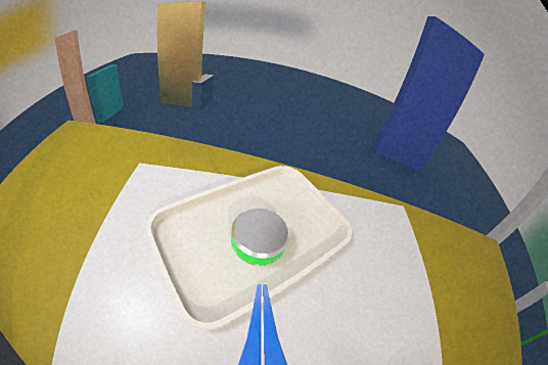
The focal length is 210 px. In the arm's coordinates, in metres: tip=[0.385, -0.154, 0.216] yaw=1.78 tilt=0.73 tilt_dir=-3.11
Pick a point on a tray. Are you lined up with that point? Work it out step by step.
Tray: pixel (214, 258)
Going straight down, the gripper lands at: (241, 325)
Offset right in the picture ≈ -0.044 m
Offset up in the picture ≈ 0.093 m
Picture right, in the arm's axes = (cos(yaw), sin(yaw)) = (cos(1.78), sin(1.78)) = (-0.208, 0.978)
Picture up, in the arm's axes = (-sin(yaw), cos(yaw)) = (-0.978, -0.208)
Move = offset right × picture right + offset up × picture up = -0.044 × (-0.208, 0.978) + 0.093 × (-0.978, -0.208) = (-0.082, -0.062) m
New position = tip + move = (0.385, -0.154) + (-0.082, -0.062) = (0.303, -0.216) m
Length of the move = √((-0.082)² + (-0.062)²) = 0.103 m
Lined up (within 0.02 m)? 0.103 ≥ 0.02, so no
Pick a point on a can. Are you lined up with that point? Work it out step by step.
Can: pixel (260, 236)
Going straight down, the gripper lands at: (241, 325)
Offset right in the picture ≈ 0.018 m
Offset up in the picture ≈ 0.116 m
Picture right, in the arm's axes = (cos(yaw), sin(yaw)) = (cos(1.78), sin(1.78)) = (-0.208, 0.978)
Picture up, in the arm's axes = (-sin(yaw), cos(yaw)) = (-0.978, -0.208)
Move = offset right × picture right + offset up × picture up = 0.018 × (-0.208, 0.978) + 0.116 × (-0.978, -0.208) = (-0.117, -0.007) m
New position = tip + move = (0.385, -0.154) + (-0.117, -0.007) = (0.268, -0.161) m
Length of the move = √((-0.117)² + (-0.007)²) = 0.117 m
Lined up (within 0.02 m)? 0.117 ≥ 0.02, so no
